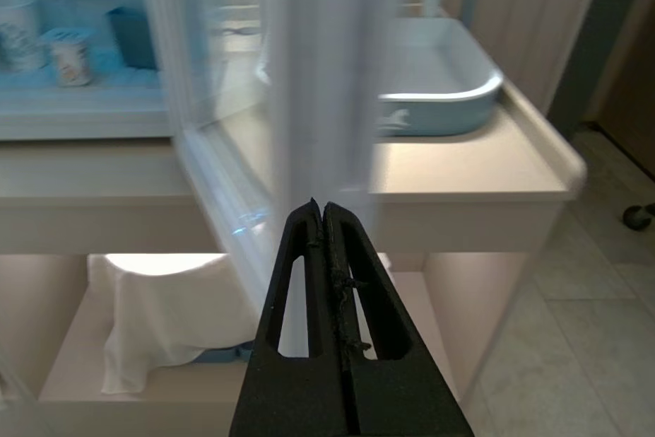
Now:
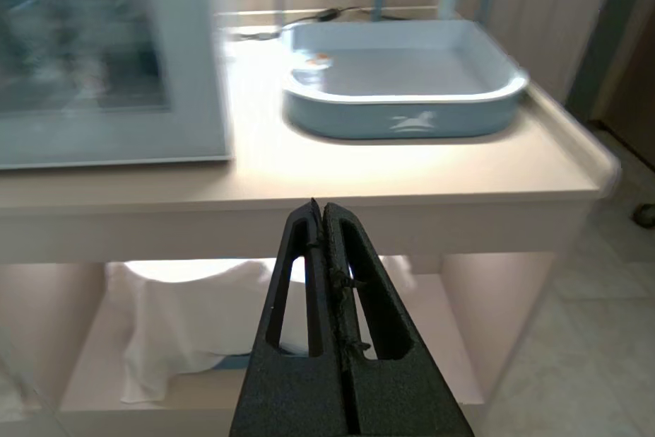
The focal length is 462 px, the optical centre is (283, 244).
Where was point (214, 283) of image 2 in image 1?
[192, 277]
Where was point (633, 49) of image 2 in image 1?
[629, 50]
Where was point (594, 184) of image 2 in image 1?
[563, 185]
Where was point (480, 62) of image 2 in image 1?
[460, 60]
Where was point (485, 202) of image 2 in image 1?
[454, 201]
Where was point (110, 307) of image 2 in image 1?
[93, 299]
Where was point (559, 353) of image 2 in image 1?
[544, 353]
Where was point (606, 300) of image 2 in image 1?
[592, 302]
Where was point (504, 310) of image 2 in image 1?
[480, 309]
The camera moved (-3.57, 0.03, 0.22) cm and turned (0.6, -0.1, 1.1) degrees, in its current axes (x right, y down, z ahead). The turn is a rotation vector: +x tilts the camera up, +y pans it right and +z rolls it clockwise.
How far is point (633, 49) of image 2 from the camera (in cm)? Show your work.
In image 1: (629, 50)
Lens distortion: small
Corrected for the turn = (629, 50) rotated by (-0.6, 0.1, -1.1) degrees = (625, 49)
Disparity in x = 625 - 633 = -8 px, too small to triangulate
Estimated depth: about 210.4 cm
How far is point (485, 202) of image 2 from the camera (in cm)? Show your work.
In image 1: (454, 201)
Lens distortion: small
Corrected for the turn = (454, 201) rotated by (-0.6, 0.1, -1.1) degrees = (454, 203)
Disparity in x = 454 - 485 = -31 px
Pixels from centre = 454 - 283 = 171 px
Depth = (focal length * move right - pixels from centre * move ahead) / disparity = (462 * (-3.57) - 171 * 0.22) / (-31) = (-1649.34 - 37.62) / (-31) = -1686.96 / (-31) = 54.4 cm
